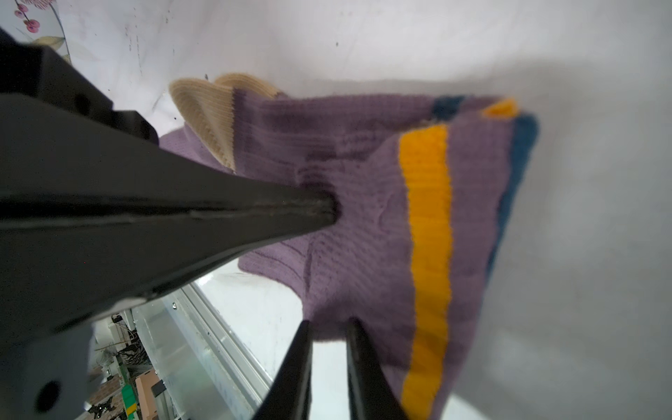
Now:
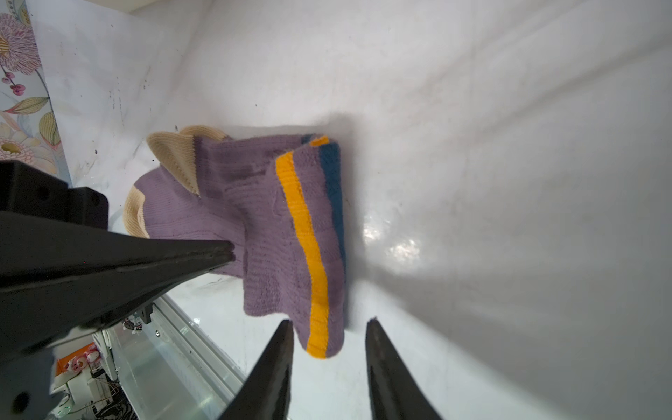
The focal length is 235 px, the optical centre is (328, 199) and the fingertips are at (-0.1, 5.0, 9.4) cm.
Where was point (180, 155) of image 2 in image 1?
[213, 115]
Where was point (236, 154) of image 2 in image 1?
[301, 120]
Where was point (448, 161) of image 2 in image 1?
out of view
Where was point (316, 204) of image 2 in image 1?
[472, 232]
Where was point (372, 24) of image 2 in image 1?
out of view
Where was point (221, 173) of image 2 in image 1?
[271, 146]
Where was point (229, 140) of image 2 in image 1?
[288, 98]
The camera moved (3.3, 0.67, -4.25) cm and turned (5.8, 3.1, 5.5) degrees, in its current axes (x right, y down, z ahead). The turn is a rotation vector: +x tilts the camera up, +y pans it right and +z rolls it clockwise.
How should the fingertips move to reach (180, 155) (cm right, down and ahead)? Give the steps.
Same point in image 1: (213, 115)
Lens distortion: small
Without the rotation = (213, 115) rotated by (-5.8, -3.1, -5.5) degrees = (194, 151)
Disparity in x = 194 - 180 = 14 px
Pixels from centre = 194 - 328 = -134 px
Depth = (focal length × move right - pixels from centre × move ahead) / disparity = (235 × 3.3 - (-134) × (-4.25)) / 14 = (775.5 - 569.5) / 14 = 206 / 14 = 14.7 cm
Right of the camera ≈ -9.3 cm
Down from the camera ≈ -2.6 cm
Offset = (right, down, depth) - fingertips = (-9.3, -2.6, 14.7) - (-0.1, 5.0, 9.4) = (-9.2, -7.6, 5.3) cm
Between the fingers? no
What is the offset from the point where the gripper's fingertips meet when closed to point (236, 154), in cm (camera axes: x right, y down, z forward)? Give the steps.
Same point in image 1: (301, 120)
Lens distortion: small
Without the rotation = (301, 120) rotated by (-5.8, -3.1, -5.5) degrees = (283, 149)
Disparity in x = 283 - 236 = 47 px
Pixels from centre = 283 - 328 = -45 px
Depth = (focal length × move right - pixels from centre × move ahead) / disparity = (235 × 3.3 - (-45) × (-4.25)) / 47 = (775.5 - 191.25) / 47 = 584.25 / 47 = 12.4 cm
Right of the camera ≈ -4.8 cm
Down from the camera ≈ -2.2 cm
Offset = (right, down, depth) - fingertips = (-4.8, -2.2, 12.4) - (-0.1, 5.0, 9.4) = (-4.7, -7.2, 3.0) cm
Between the fingers? no
